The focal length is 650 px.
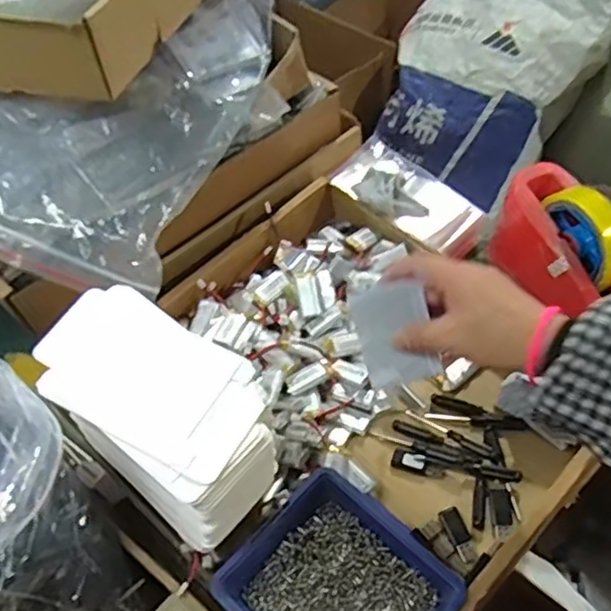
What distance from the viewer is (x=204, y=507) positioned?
0.417m

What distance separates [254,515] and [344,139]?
1.389ft

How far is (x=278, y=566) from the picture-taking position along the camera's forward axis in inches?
18.31

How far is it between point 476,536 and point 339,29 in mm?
1178

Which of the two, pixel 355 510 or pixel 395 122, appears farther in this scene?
pixel 395 122

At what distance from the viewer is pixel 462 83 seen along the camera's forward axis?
124.4 centimetres

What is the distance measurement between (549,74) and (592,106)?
13.5 cm

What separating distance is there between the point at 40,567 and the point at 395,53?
1.194 metres

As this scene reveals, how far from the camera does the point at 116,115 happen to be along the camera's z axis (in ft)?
1.827

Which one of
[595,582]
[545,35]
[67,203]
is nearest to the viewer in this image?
[67,203]

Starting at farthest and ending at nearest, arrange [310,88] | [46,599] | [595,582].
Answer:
[595,582] > [310,88] > [46,599]

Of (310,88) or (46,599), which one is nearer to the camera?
(46,599)

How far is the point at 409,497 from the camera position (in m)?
0.527

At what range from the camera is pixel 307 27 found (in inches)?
56.58

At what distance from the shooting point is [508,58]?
121.6 centimetres

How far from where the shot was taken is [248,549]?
1.488ft

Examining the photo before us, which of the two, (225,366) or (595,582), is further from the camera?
(595,582)

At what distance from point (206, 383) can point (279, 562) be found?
14.5 cm

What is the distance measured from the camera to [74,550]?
1.419 ft

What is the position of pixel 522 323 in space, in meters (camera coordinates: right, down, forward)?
(0.134, 0.011, 0.388)

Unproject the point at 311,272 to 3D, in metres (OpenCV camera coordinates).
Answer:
(0.006, -0.029, 0.611)

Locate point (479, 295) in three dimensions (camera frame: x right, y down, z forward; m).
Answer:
(0.111, -0.006, 0.405)

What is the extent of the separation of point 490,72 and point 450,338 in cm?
96.9
